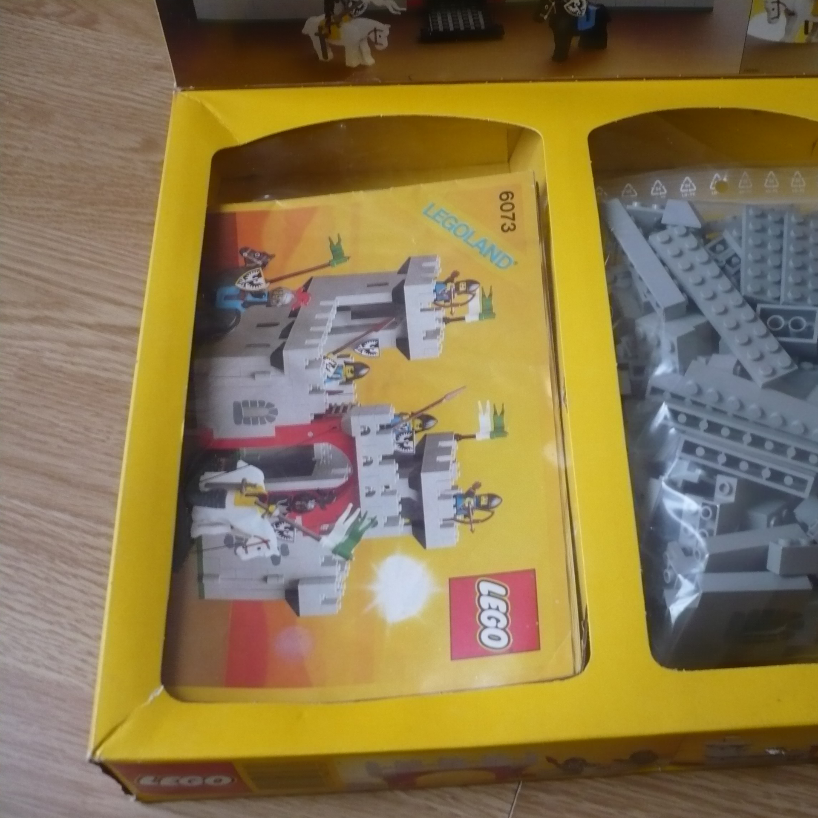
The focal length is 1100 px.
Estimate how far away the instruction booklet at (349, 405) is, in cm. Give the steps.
Edge pixels: (373, 189), (373, 698)
True size ≈ 18.0 cm
Size in pixels = 698 - 189 = 509 px
Depth = focal length * true size / size in pixels = 1100 * 18.0 / 509 = 38.9 cm
